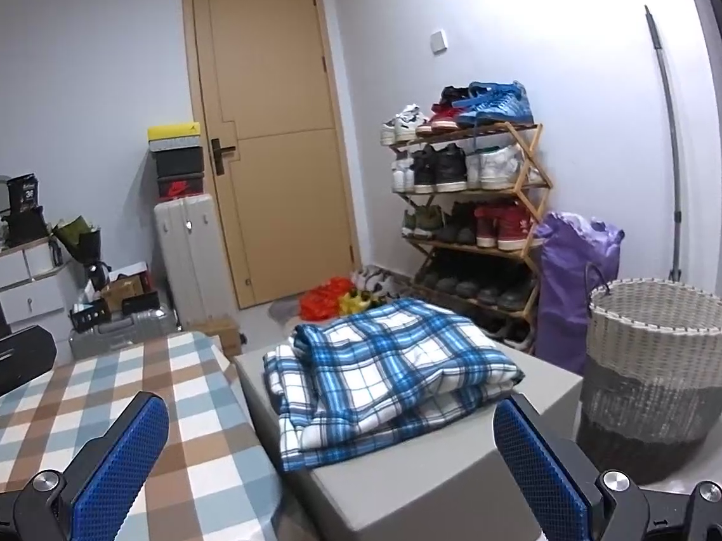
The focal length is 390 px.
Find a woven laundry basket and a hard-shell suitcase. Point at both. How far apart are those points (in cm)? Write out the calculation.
Woven laundry basket: pixel (663, 368), depth ~ 56.5 cm
Hard-shell suitcase: pixel (188, 255), depth ~ 171.1 cm
Gap across the image ~ 136.9 cm
Depth gap = 171.1 - 56.5 = 114.6 cm
Straight-line distance = sqrt(gap across the image**2 + depth gap**2) = sqrt(136.9**2 + 114.6**2) = 178.5 cm
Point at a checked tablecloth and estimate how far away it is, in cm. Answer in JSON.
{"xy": [196, 447], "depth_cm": 49.3}
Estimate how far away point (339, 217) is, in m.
2.48
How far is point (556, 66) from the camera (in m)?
1.01
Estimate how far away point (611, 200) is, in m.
0.99
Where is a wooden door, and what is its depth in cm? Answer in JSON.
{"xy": [269, 140], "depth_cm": 214.8}
